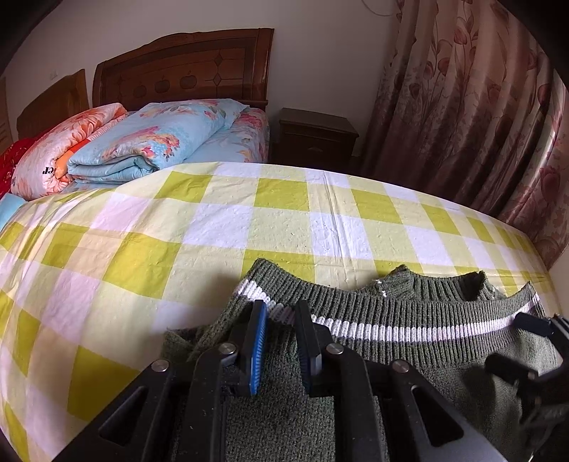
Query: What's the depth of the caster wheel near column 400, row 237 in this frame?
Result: There isn't a caster wheel in this view.
Query: Where in the image can you see the yellow-and-white checked sheet?
Result: column 249, row 220
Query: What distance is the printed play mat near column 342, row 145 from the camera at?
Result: I'd need a view that shows the printed play mat, and this one doesn't.
